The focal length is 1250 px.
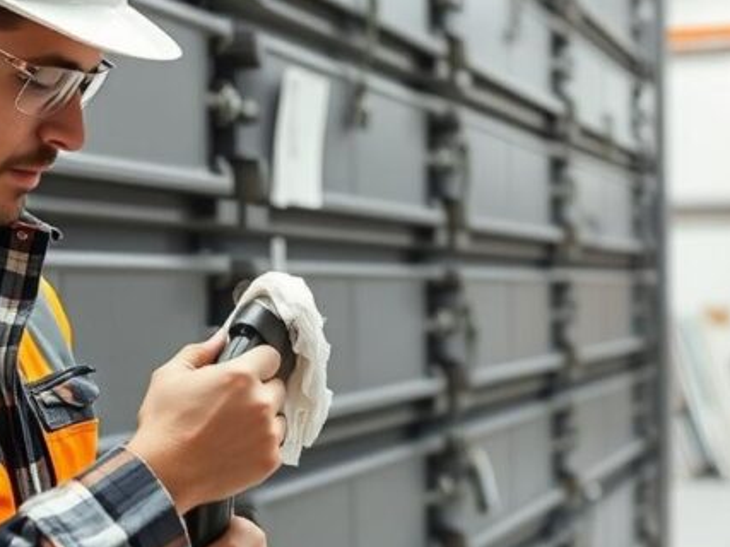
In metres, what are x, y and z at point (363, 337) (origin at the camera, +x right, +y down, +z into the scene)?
(0.00, 0.11, 2.18)

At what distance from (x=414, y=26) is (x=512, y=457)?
1.15 meters

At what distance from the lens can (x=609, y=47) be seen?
13.7 feet

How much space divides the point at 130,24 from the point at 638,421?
385 centimetres

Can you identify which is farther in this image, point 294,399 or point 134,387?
point 134,387

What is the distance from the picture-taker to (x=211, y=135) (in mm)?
1731

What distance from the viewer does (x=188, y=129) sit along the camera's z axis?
1.66 metres

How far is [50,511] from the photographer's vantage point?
797 mm

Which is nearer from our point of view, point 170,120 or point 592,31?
point 170,120

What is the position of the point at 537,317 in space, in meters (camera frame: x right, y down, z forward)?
(0.45, 0.11, 3.31)

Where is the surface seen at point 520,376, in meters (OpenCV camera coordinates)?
(0.39, 0.26, 3.18)

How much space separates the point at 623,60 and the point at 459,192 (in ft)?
6.52

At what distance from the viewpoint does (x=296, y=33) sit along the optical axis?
2.04 meters

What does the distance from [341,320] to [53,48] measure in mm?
1204

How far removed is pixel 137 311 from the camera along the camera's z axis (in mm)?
1532

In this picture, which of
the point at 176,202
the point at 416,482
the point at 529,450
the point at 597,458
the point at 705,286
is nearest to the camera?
the point at 176,202

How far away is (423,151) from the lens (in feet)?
8.24

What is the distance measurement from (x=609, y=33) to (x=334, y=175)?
88.0 inches

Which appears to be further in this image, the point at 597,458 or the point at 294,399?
the point at 597,458

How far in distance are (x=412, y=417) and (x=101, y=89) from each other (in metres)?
1.23

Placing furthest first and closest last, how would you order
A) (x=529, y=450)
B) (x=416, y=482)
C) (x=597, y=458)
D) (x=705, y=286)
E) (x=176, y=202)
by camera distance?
(x=705, y=286) > (x=597, y=458) > (x=529, y=450) > (x=416, y=482) > (x=176, y=202)

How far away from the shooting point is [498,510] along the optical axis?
2.93 meters

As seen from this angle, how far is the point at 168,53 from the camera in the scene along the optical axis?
1.02 metres
